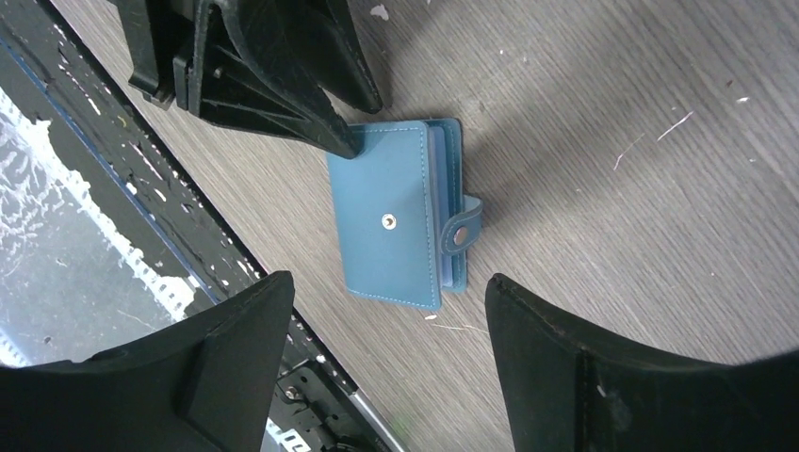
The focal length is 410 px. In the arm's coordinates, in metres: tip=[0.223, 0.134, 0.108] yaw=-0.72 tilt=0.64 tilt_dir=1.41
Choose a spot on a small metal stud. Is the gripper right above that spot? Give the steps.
Small metal stud: pixel (389, 221)
Going straight down, the gripper lands at: (440, 221)
Gap right in the image: about -0.029 m
Gap up in the image: about -0.004 m
Image right, in the arm's axes = (cos(yaw), sin(yaw)) = (cos(-0.72), sin(-0.72)) = (0.752, -0.659)
Image up, in the arm's axes = (-sin(yaw), cos(yaw)) = (0.659, 0.752)
Move = gap right * image right + gap up * image up = -0.029 * (0.752, -0.659) + (-0.004) * (0.659, 0.752) = (-0.024, 0.016) m
New position = tip + move = (0.223, 0.134) + (-0.024, 0.016) = (0.199, 0.150) m
Distance to move = sqrt((-0.024)^2 + 0.016^2) = 0.029 m
Lined up (within 0.02 m)? 0.029 >= 0.02, so no
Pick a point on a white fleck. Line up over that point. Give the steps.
White fleck: pixel (683, 120)
Going straight down, the gripper lands at: (440, 221)
Gap right in the image: about 0.103 m
Gap up in the image: about 0.053 m
Image right, in the arm's axes = (cos(yaw), sin(yaw)) = (cos(-0.72), sin(-0.72)) = (0.752, -0.659)
Image up, in the arm's axes = (-sin(yaw), cos(yaw)) = (0.659, 0.752)
Move = gap right * image right + gap up * image up = 0.103 * (0.752, -0.659) + 0.053 * (0.659, 0.752) = (0.112, -0.028) m
New position = tip + move = (0.223, 0.134) + (0.112, -0.028) = (0.335, 0.106) m
Distance to move = sqrt(0.112^2 + (-0.028)^2) = 0.115 m
Already lined up (within 0.02 m)? 0.115 >= 0.02, so no
